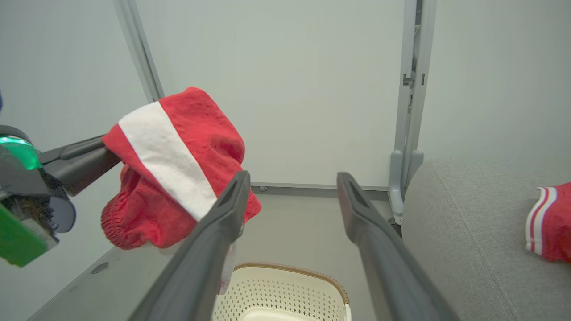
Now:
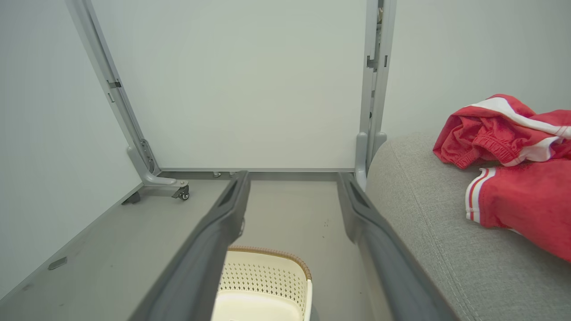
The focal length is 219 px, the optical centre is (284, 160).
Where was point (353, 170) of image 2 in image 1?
[387, 189]
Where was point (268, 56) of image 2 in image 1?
[302, 76]
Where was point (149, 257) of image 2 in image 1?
hidden
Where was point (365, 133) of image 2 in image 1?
[400, 151]
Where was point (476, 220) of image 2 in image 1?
[538, 252]
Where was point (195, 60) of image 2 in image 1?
[233, 80]
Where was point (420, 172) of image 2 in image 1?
[469, 197]
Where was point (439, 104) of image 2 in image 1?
[482, 121]
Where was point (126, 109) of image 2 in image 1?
hidden
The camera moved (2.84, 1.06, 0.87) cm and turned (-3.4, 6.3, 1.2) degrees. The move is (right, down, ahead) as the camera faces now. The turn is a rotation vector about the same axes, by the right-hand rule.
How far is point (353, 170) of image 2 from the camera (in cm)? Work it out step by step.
Match in image 1: (387, 189)
Lens distortion: small
Corrected for the turn = (387, 189) rotated by (3.4, -6.3, -1.2) degrees = (359, 173)
Parallax in x = 359 - 353 = 6 px, too small to triangulate
Depth by eye ≈ 90.6 cm
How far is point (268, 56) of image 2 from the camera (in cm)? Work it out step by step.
Match in image 1: (302, 76)
Lens distortion: small
Corrected for the turn = (302, 76) rotated by (3.4, -6.3, -1.2) degrees = (276, 61)
Parallax in x = 276 - 268 = 8 px, too small to triangulate
Depth by eye ≈ 75.3 cm
